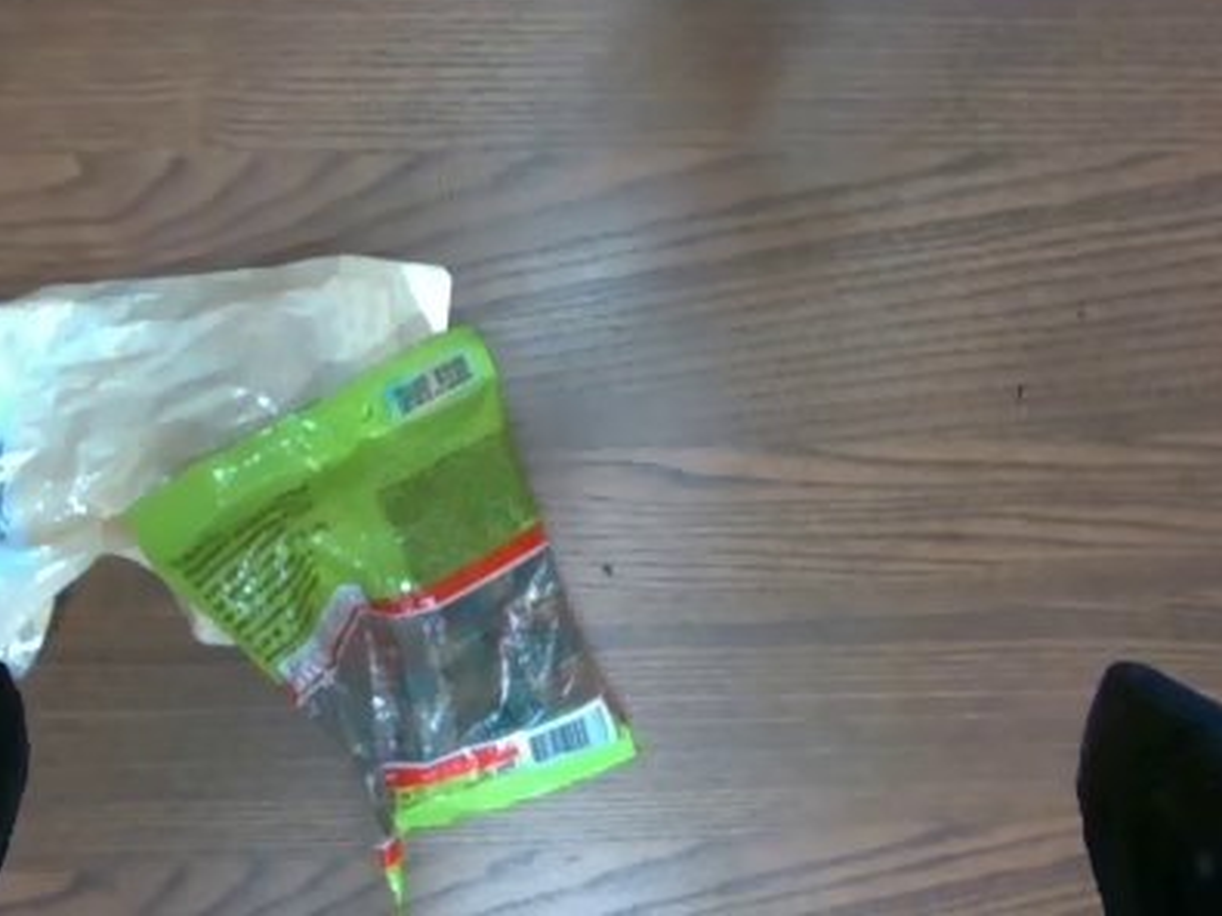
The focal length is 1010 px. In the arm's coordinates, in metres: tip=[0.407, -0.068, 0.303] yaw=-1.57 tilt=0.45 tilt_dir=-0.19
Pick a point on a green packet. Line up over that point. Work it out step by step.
Green packet: at (344, 535)
Spot straight below the gripper: (468, 442)
Error right in the picture ≈ -0.046 m
Error up in the picture ≈ -0.033 m
Picture right, in the arm's axes = (cos(yaw), sin(yaw)) = (cos(-1.57), sin(-1.57)) = (0.001, -1.000)
Picture up, in the arm's axes = (-sin(yaw), cos(yaw)) = (1.000, 0.001)
Move = error right · picture right + error up · picture up = -0.046 · (0.001, -1.000) + (-0.033) · (1.000, 0.001) = (-0.033, 0.046) m
Goal = tip + move = (0.407, -0.068) + (-0.033, 0.046) = (0.374, -0.022) m
Distance to move = √((-0.033)² + 0.046²) = 0.057 m
Lined up to begin with (within 0.02 m)? 0.057 ≥ 0.02, so no
